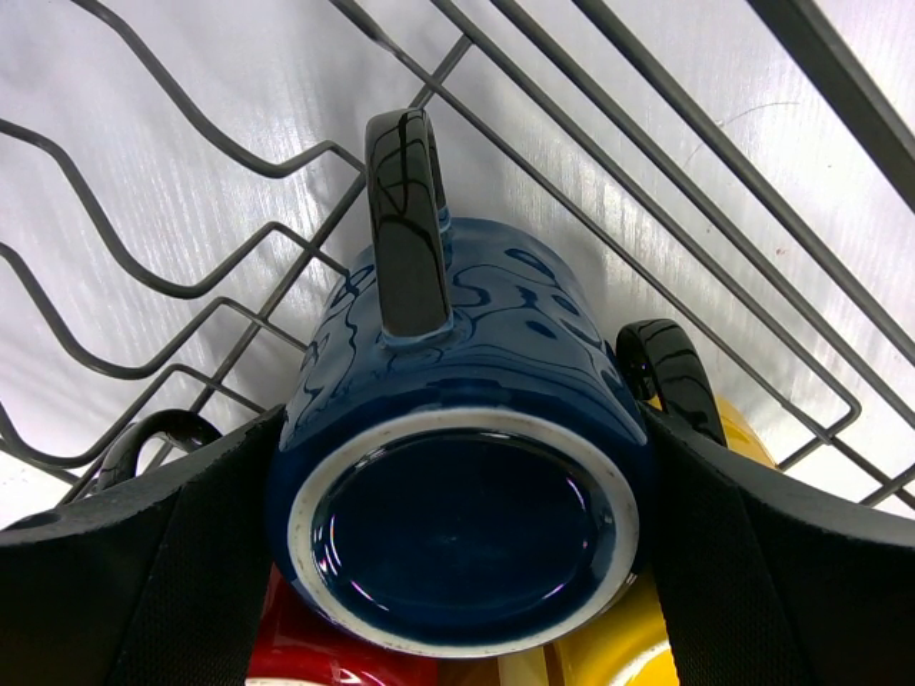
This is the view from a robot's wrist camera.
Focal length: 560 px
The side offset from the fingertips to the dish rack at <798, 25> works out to 0.044m to the right.
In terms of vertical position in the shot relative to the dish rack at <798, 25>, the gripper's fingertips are further down.
